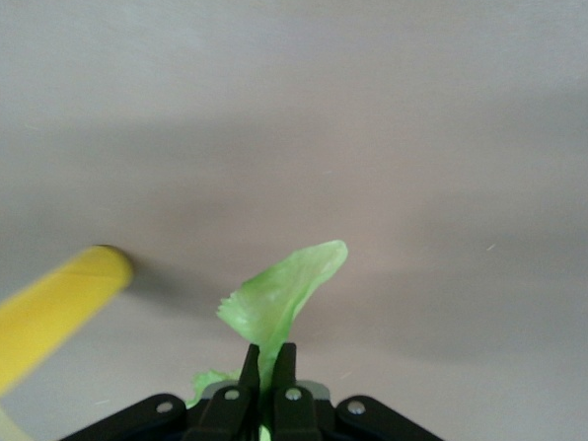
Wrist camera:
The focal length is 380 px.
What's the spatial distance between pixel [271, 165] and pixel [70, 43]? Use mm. Somewhere around 170 mm.
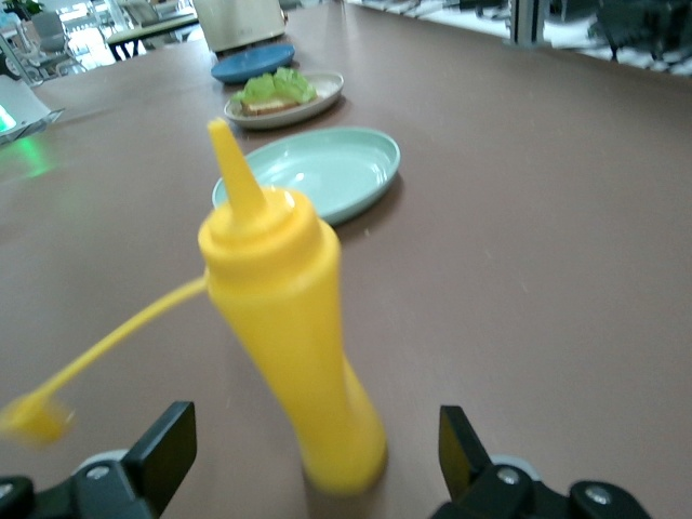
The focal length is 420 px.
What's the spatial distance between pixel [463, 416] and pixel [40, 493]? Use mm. Somewhere around 120 mm.
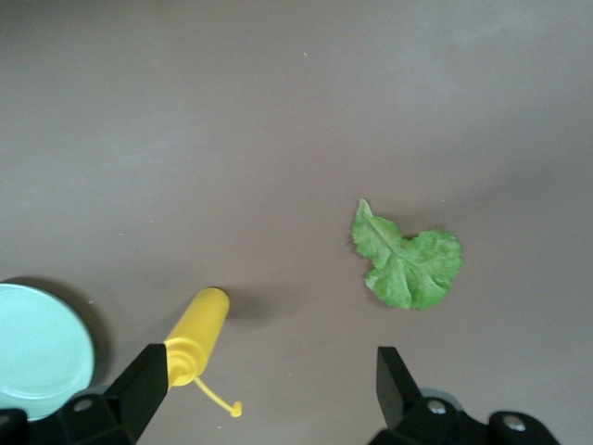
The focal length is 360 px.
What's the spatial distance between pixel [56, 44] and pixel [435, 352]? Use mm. Somewhere around 615 mm.
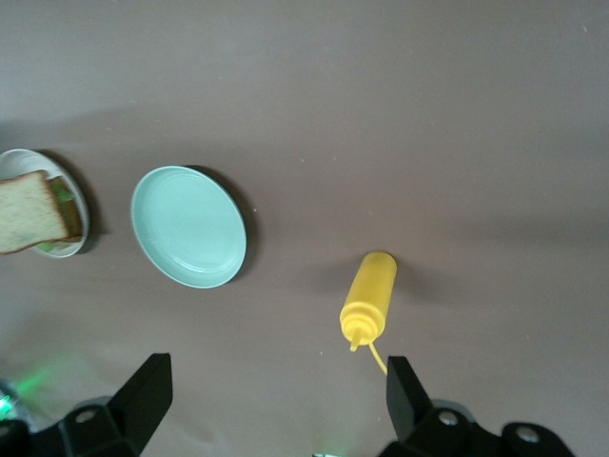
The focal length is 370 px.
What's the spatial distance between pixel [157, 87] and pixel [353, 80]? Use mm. Somewhere around 278 mm.
